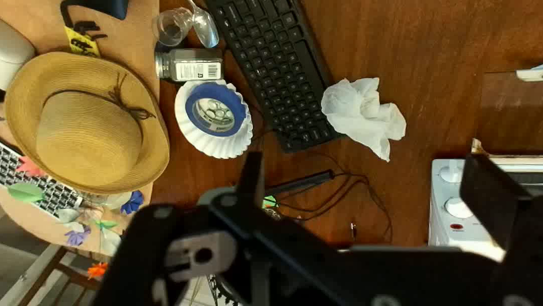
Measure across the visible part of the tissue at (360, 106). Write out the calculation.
Real size ≈ 15.4 cm
Opposite edges: (329, 87), (404, 134)
Size in the image = √((404 − 329)² + (134 − 87)²) = 89 px
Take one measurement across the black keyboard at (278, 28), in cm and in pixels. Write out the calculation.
Real size ≈ 13.2 cm
Opposite edges: (233, 52), (304, 15)
Size in the image = √((304 − 233)² + (52 − 15)²) = 80 px
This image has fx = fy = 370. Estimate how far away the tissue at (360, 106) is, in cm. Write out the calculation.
Depth = focal length × real size / size in the image = 370 × 15.4 / 89 = 64.0 cm
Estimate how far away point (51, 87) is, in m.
0.691
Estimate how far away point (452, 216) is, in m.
0.535
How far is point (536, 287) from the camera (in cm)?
7.3
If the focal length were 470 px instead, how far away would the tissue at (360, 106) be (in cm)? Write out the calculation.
Depth = focal length × real size / size in the image = 470 × 15.4 / 89 = 81.3 cm
